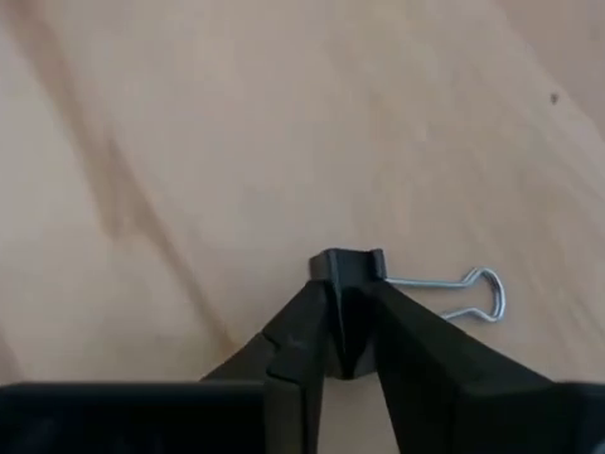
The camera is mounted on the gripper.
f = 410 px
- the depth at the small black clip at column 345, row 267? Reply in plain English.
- It's roughly 9.6 cm from the lens.
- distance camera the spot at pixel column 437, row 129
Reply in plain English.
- About 11.1 cm.
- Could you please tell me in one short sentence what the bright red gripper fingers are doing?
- The gripper fingers are actually black, and they are positioned around a binder clip.
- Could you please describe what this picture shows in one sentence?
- A black binder clip with a silver wire handle sits between the dark jaws of a gripper, over a pale wooden surface with brownish grain.
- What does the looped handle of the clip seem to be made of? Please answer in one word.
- Metal
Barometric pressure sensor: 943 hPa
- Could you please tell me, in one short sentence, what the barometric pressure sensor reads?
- The barometric pressure sensor reads 943 hPa.
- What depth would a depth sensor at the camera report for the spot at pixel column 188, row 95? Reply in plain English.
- 10.1 cm from the camera.
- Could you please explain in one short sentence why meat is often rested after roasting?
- Resting helps the meat hold on to its juices when it is cut.
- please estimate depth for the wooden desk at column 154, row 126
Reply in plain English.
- Around 9.9 cm.
